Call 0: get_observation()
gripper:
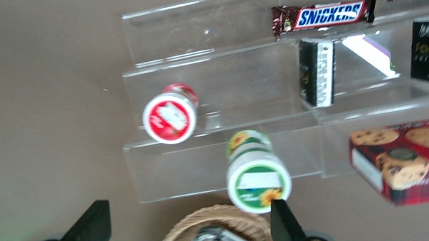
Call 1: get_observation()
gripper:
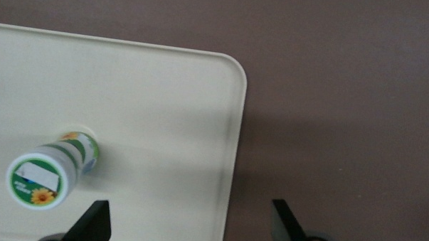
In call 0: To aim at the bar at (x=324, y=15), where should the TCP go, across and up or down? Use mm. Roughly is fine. 168 mm to the right, then 151 mm up
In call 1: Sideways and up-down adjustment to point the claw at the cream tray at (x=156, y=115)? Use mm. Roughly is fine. 52 mm to the left, then 22 mm up
